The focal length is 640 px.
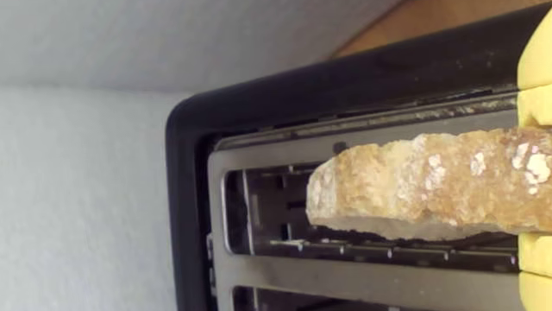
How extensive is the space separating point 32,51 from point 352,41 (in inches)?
13.09

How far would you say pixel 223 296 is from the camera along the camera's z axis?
0.425 metres

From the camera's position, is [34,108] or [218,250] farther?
[34,108]

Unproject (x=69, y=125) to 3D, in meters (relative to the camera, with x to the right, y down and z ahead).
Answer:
(-0.184, -0.028, 0.557)

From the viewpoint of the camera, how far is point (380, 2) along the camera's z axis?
629 mm

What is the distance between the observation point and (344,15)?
63.0cm

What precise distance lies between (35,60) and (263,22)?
204 millimetres

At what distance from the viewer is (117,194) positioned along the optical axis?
1.827 feet

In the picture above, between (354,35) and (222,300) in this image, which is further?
(354,35)

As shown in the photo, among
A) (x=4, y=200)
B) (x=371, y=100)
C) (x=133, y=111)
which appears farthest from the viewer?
(x=133, y=111)

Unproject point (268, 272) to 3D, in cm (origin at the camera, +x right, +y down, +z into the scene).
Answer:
(-0.4, 7.3, 40.3)

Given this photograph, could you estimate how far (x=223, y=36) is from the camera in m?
0.586

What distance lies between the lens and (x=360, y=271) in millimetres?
355

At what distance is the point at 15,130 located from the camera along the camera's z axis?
1.706 ft

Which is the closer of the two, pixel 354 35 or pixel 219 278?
pixel 219 278

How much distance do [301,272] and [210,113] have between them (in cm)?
12.7

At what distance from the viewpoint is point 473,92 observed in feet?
1.019

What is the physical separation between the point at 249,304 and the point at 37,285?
6.77 inches

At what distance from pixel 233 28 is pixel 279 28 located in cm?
5.0

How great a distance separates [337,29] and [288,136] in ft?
0.935

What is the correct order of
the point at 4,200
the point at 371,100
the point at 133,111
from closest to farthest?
the point at 371,100, the point at 4,200, the point at 133,111

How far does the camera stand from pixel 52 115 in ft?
1.807

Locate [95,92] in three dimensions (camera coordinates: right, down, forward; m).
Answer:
(-0.169, -0.060, 0.590)
